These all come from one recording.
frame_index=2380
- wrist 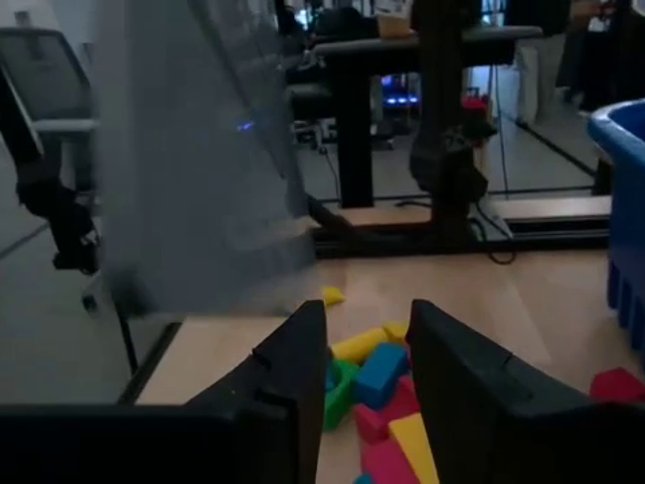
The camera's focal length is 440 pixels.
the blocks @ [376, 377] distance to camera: 15.4in.
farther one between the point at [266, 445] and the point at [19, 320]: The point at [19, 320].
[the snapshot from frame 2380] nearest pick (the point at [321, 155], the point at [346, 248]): The point at [346, 248].
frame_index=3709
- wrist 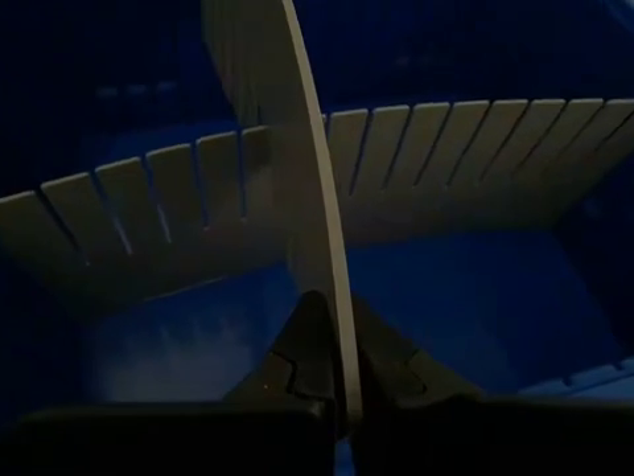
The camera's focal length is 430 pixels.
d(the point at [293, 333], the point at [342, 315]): 0.4in.
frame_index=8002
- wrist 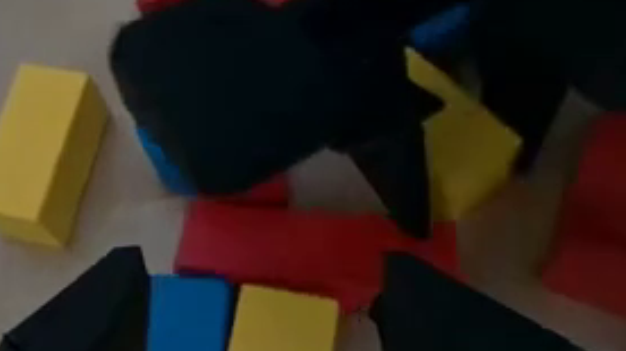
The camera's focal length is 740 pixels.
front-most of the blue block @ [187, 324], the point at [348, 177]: The blue block @ [187, 324].
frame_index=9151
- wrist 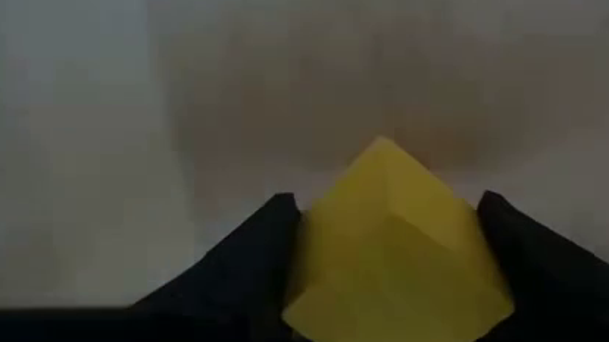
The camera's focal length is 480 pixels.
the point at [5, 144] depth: 5.3in.
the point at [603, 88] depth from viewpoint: 4.2in.
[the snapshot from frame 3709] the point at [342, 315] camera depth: 3.1in.
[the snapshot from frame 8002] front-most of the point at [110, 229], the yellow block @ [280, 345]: The yellow block @ [280, 345].
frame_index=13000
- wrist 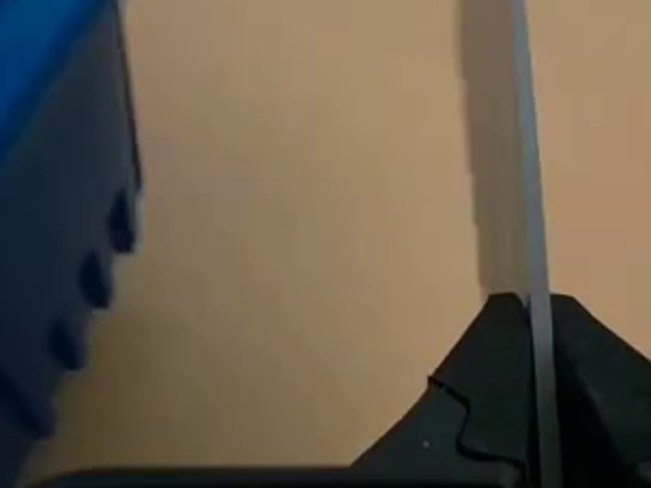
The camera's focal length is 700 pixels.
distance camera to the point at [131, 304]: 16.7in.
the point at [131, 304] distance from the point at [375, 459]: 14.9in.
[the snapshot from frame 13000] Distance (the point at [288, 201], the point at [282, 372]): 4.9in.
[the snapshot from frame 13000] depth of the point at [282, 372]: 16.2in.
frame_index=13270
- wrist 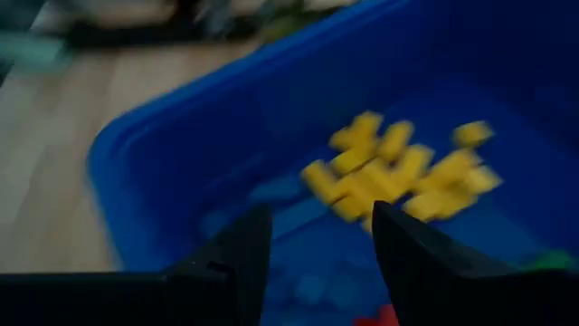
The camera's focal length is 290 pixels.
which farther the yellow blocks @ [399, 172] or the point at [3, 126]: The point at [3, 126].
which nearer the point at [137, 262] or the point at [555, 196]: The point at [137, 262].
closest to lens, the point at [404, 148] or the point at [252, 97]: The point at [252, 97].
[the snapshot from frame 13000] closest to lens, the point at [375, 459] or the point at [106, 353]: The point at [375, 459].
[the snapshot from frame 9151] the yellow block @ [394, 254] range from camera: 3.1in.
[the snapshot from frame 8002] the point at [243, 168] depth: 6.3in.
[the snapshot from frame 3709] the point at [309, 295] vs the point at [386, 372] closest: The point at [386, 372].
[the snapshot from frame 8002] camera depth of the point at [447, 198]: 9.7in.
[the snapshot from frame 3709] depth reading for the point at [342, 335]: 3.1in.
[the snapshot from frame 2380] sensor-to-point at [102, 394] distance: 56.5in.
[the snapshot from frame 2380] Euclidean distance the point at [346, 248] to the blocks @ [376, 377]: 11.2in.
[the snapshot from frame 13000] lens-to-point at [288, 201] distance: 19.0in.
